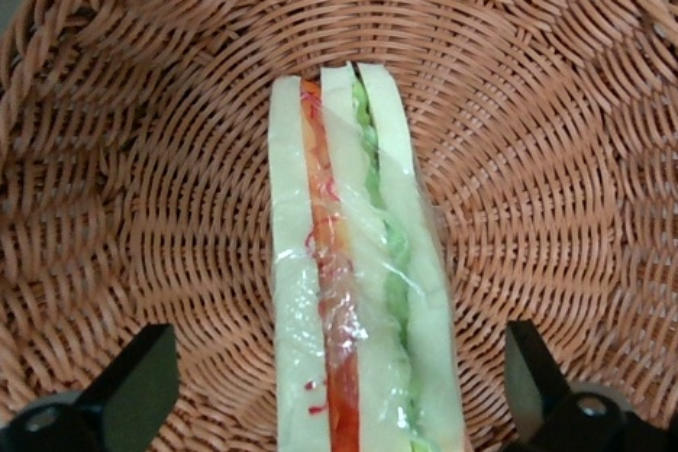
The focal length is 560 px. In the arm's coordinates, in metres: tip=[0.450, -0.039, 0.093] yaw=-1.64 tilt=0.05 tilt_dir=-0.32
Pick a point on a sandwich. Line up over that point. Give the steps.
Sandwich: at (370, 396)
Going straight down, the gripper lands at: (372, 323)
Error right in the picture ≈ 0.001 m
Error up in the picture ≈ -0.008 m
Picture right, in the arm's axes = (cos(yaw), sin(yaw)) = (cos(-1.64), sin(-1.64)) = (-0.069, -0.998)
Picture up, in the arm's axes = (-sin(yaw), cos(yaw)) = (0.998, -0.069)
Move = error right × picture right + error up × picture up = 0.001 × (-0.069, -0.998) + (-0.008) × (0.998, -0.069) = (-0.008, 0.000) m
Target = tip + move = (0.450, -0.039) + (-0.008, 0.000) = (0.442, -0.039) m
Distance to move = √((-0.008)² + 0.000²) = 0.008 m
Already lined up (within 0.02 m)? 0.008 < 0.02, so yes
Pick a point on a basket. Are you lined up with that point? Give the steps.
Basket: at (581, 122)
Going straight down, the gripper lands at: (372, 323)
Error right in the picture ≈ 0.085 m
Error up in the picture ≈ 0.052 m
Picture right, in the arm's axes = (cos(yaw), sin(yaw)) = (cos(-1.64), sin(-1.64)) = (-0.069, -0.998)
Picture up, in the arm's axes = (-sin(yaw), cos(yaw)) = (0.998, -0.069)
Move = error right × picture right + error up × picture up = 0.085 × (-0.069, -0.998) + 0.052 × (0.998, -0.069) = (0.046, -0.088) m
Target = tip + move = (0.450, -0.039) + (0.046, -0.088) = (0.496, -0.127) m
Distance to move = √(0.046² + (-0.088)²) = 0.099 m
Lined up (within 0.02 m)? 0.099 ≥ 0.02, so no
